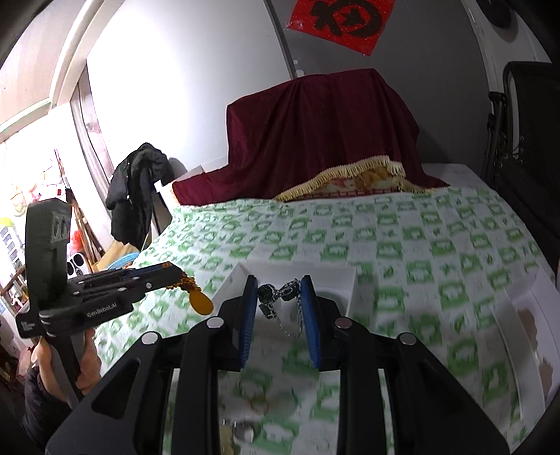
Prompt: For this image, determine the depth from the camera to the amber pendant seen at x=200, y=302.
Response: roughly 22.4 centimeters

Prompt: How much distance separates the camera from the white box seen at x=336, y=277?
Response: roughly 27.2 centimeters

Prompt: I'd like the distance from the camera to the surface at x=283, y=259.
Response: roughly 37.3 centimeters

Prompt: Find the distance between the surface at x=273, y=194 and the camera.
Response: roughly 57.1 centimeters

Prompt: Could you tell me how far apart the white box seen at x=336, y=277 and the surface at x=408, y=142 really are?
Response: roughly 34.1 centimeters

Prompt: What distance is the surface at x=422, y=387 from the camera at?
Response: roughly 4.1 centimeters

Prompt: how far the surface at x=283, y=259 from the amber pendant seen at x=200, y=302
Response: roughly 18.1 centimeters

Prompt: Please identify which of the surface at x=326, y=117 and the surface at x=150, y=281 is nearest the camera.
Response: the surface at x=150, y=281

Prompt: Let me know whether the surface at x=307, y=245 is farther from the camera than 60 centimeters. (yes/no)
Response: no

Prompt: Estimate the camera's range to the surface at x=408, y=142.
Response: roughly 37.7 centimeters

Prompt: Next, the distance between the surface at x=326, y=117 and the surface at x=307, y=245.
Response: roughly 27.6 centimeters

